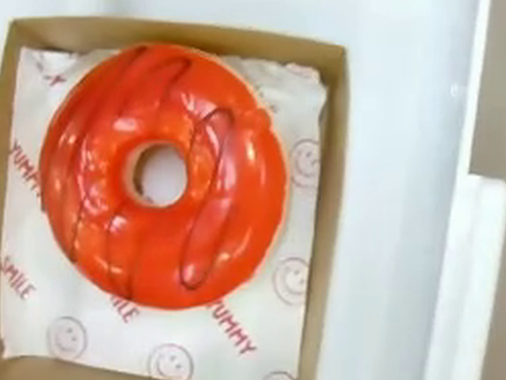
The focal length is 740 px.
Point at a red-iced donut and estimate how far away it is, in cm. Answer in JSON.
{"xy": [174, 256], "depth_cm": 24.6}
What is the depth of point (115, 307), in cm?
28.4
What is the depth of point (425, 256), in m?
0.265
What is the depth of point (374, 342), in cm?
26.6
